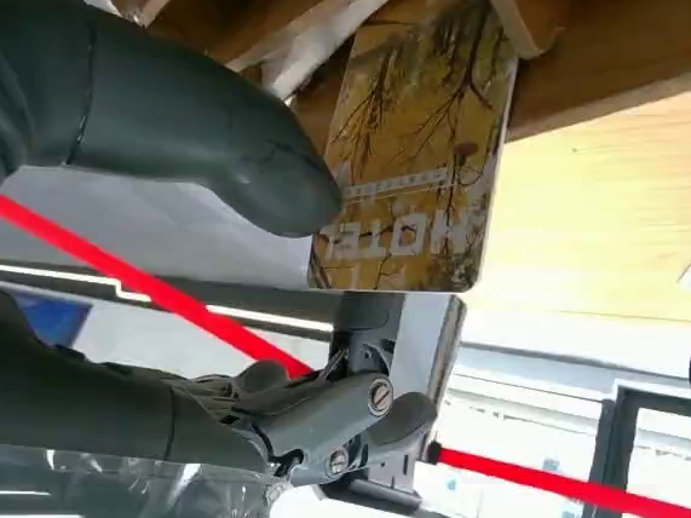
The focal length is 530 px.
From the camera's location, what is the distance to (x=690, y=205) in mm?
321

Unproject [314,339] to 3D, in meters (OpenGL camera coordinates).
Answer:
(-0.220, -0.562, -3.628)

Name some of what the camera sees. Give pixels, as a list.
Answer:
- hotel card (418, 151)

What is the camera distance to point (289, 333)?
3.785m

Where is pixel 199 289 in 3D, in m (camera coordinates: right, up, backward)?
(-1.306, -0.278, -4.646)

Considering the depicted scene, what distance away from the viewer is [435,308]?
1.417 m

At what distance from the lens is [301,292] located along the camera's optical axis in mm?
3876

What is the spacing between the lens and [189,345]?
4276mm

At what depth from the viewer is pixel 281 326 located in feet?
12.590

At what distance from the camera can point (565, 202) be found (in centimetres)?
36.1

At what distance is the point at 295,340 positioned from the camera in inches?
146.63
